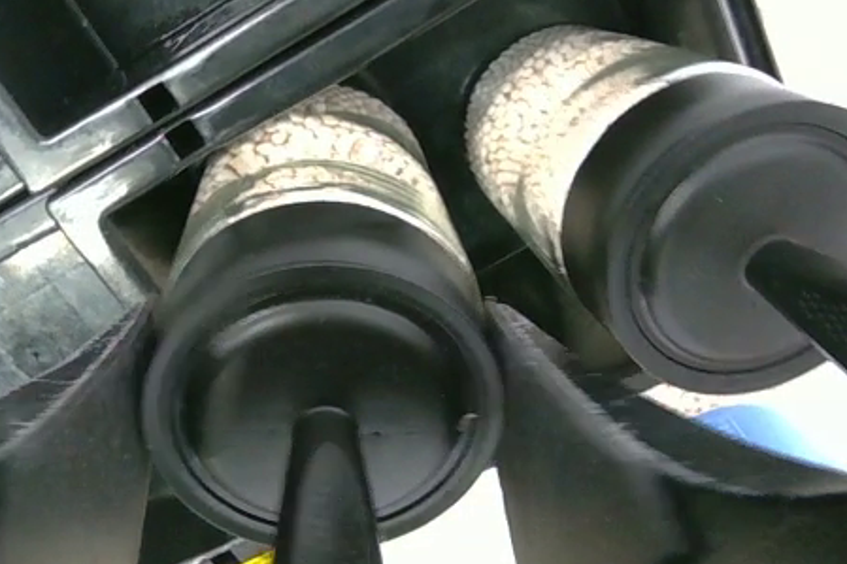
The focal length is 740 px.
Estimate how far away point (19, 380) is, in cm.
27.3
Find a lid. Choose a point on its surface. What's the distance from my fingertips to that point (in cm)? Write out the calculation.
Where the fingertips would meet: pixel (324, 323), depth ≈ 14.9 cm
Lid: pixel (729, 163), depth ≈ 13.2 cm
Forward = object depth − fingertip depth = 13.2 − 14.9 = -1.7 cm
Right of the fingertips ≈ 7.3 cm
Down from the fingertips ≈ -3.1 cm
Total distance = √(forward² + right² + down²) = √((-1.7)² + 7.3² + (-3.1)²) = 8.1 cm
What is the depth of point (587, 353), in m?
0.20
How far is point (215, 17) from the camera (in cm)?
19.3
